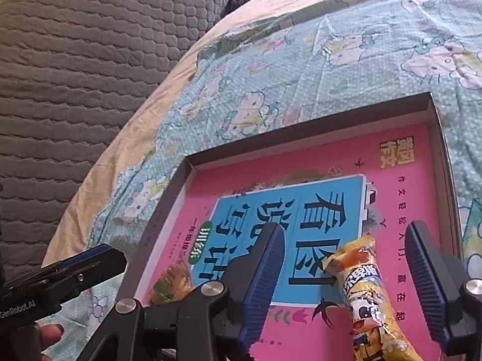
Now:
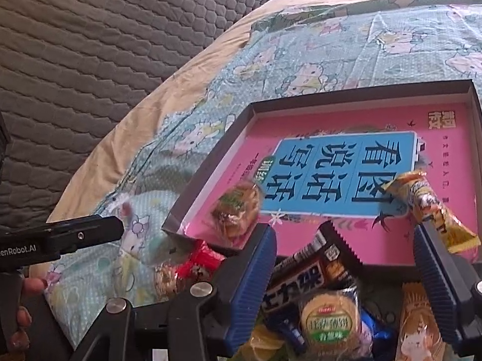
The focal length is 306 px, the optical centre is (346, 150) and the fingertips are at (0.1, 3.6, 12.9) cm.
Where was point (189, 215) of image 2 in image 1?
[137, 296]
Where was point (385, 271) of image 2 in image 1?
out of view
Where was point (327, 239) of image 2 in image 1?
out of view
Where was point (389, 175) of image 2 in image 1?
[332, 243]
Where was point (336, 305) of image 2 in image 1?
out of view
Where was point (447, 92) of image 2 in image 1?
[402, 112]
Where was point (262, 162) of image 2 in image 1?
[200, 229]
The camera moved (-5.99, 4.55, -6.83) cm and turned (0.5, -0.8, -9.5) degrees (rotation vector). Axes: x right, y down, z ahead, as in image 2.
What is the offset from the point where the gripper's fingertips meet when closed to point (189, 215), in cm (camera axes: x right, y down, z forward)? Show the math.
Same point in image 1: (137, 296)
Lens distortion: too large to triangulate
Depth ≈ 30.0 cm
Right of the camera ≈ -17.4 cm
Down from the camera ≈ 7.2 cm
From the fingertips = (right, down, depth) - fingertips = (-17.4, 7.2, 30.0) - (0.1, 3.6, 12.9) = (-17.5, 3.6, 17.1) cm
Between the fingers? no
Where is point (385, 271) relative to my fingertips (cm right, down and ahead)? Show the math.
Same point in image 1: out of view, so can't triangulate
Depth ≈ 19.1 cm
Right of the camera ≈ 2.6 cm
Down from the camera ≈ 8.1 cm
From the fingertips = (right, down, depth) - fingertips = (2.6, 8.1, 19.1) - (0.1, 3.6, 12.9) = (2.5, 4.5, 6.2) cm
Between the fingers? no
